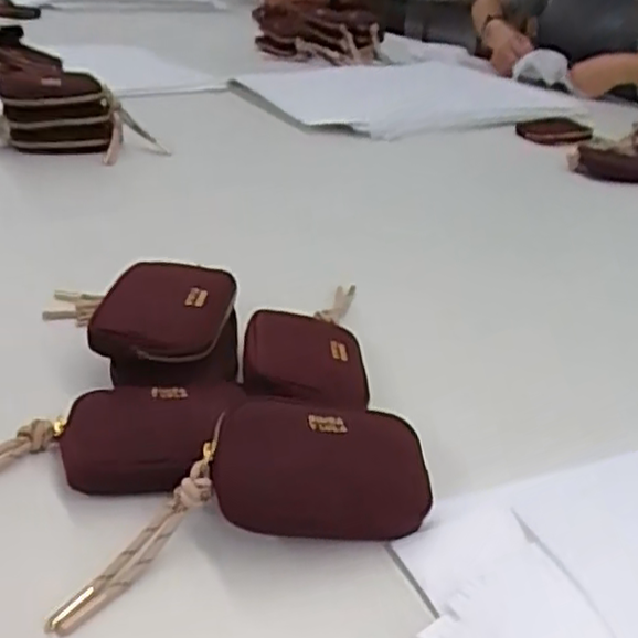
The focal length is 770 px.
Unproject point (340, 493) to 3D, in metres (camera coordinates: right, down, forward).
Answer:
(0.011, 0.092, 0.403)

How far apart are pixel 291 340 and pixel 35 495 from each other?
0.193m

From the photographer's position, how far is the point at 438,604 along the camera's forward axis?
366 millimetres

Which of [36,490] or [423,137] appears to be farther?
[423,137]

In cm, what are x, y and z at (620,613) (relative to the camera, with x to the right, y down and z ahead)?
(19.9, 19.4, 49.5)

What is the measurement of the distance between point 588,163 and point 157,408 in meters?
0.773

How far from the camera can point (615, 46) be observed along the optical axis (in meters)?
1.441

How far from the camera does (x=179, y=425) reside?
44.4 centimetres

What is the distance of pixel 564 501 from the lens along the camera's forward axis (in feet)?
1.578

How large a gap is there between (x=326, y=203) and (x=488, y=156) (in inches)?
10.11

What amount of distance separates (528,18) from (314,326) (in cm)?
139.0

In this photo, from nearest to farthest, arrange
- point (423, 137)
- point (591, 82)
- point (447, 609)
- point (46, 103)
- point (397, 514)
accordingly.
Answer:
point (447, 609) → point (397, 514) → point (46, 103) → point (423, 137) → point (591, 82)

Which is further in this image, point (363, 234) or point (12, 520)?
point (363, 234)

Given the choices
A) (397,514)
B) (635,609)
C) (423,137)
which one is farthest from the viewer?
(423,137)

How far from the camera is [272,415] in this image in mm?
431

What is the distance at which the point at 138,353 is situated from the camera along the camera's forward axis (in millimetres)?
481

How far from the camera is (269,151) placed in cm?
107.4

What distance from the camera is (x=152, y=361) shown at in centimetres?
48.4

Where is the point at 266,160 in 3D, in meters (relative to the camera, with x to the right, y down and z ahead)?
(-0.073, -0.221, 1.083)

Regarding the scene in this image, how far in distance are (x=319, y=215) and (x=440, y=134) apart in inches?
8.62

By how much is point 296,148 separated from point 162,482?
740mm

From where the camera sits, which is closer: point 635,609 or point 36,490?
point 36,490

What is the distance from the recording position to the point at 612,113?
144.8 cm
